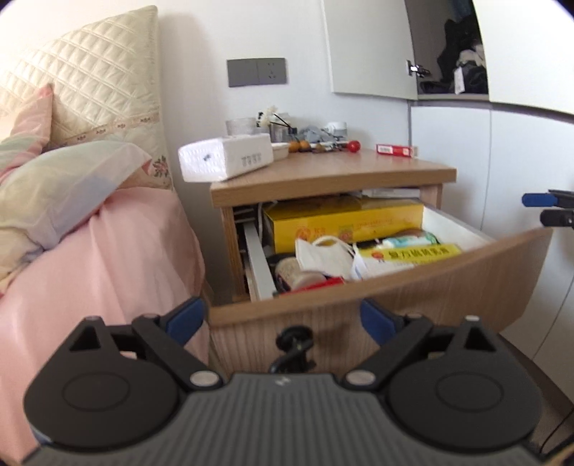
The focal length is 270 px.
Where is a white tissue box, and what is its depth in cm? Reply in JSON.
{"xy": [226, 158], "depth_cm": 34.6}
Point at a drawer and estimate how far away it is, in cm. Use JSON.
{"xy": [395, 283], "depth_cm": 16.4}
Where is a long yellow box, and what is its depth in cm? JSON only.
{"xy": [344, 219], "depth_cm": 38.9}
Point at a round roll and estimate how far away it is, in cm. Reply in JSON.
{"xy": [294, 272], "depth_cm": 31.9}
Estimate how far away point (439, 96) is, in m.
0.703
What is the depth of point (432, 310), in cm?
18.3
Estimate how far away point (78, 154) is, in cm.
29.3
